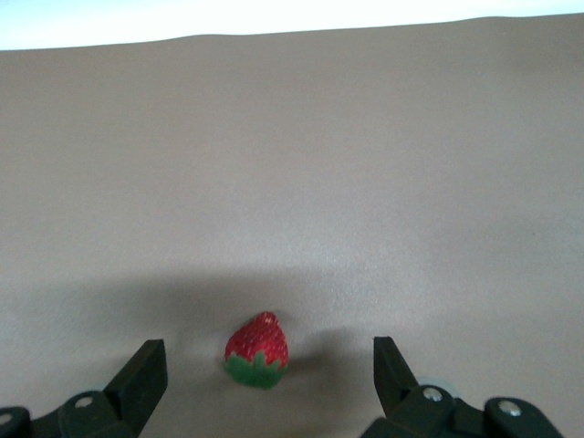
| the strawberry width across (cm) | 3 |
